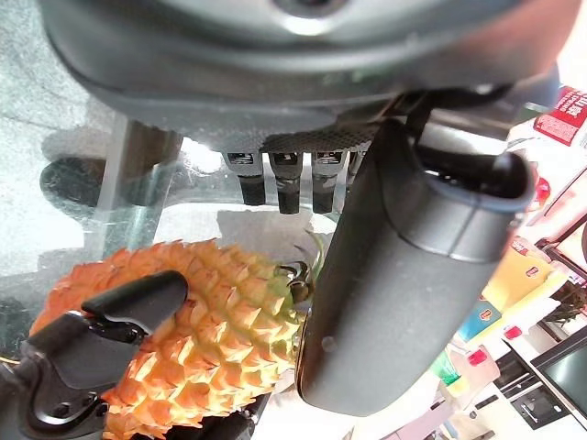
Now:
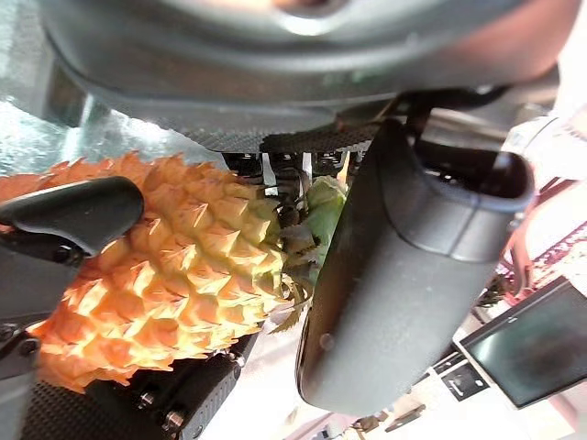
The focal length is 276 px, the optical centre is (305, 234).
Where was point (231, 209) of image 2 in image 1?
moved
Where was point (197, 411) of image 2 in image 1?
out of view
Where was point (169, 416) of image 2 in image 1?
out of view
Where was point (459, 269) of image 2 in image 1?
on the gripper
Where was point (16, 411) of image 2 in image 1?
out of view
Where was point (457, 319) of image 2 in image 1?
on the gripper
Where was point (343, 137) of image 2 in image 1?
on the gripper
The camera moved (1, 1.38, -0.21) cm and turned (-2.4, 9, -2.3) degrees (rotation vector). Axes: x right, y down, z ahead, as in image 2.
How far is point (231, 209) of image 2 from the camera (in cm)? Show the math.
Match in image 1: it moved, so can't triangulate
Estimated depth: about 9.2 cm
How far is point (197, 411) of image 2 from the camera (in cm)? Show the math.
Match in image 1: out of view, so can't triangulate
Estimated depth: about 14.4 cm
